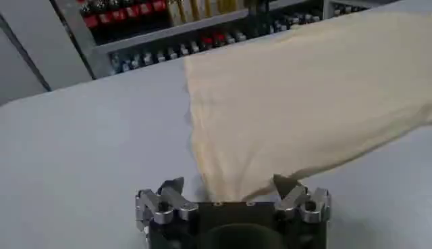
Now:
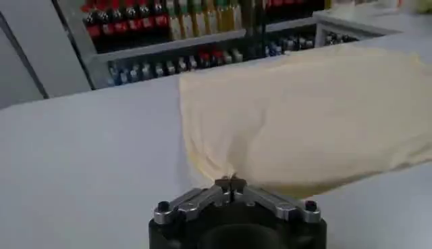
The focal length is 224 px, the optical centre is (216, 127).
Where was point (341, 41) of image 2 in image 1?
[350, 12]
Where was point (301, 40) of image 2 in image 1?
[307, 16]
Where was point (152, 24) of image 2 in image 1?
[150, 10]
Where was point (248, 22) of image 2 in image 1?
[250, 1]
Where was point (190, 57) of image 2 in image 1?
[192, 42]
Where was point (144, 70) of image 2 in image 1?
[145, 59]
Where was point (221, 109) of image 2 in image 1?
[230, 89]
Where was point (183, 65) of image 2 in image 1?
[186, 51]
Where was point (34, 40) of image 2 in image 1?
[33, 37]
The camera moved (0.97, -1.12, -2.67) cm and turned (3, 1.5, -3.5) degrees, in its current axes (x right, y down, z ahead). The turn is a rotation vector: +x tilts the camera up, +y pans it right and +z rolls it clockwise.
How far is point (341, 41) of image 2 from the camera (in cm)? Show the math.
Same point in image 1: (350, 12)
Lens distortion: small
With the camera's turn undone = (350, 12) rotated by (-3, -1.5, 3.5) degrees = (345, 36)
Parallax in y = 36 - 41 = -5 px, too small to triangulate
Estimated depth ≈ 145.2 cm
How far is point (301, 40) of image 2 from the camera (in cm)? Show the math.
Same point in image 1: (307, 16)
Lens distortion: small
With the camera's turn undone = (307, 16) rotated by (-3, -1.5, 3.5) degrees = (304, 37)
Parallax in x = 304 - 301 = 3 px, too small to triangulate
Estimated depth ≈ 144.1 cm
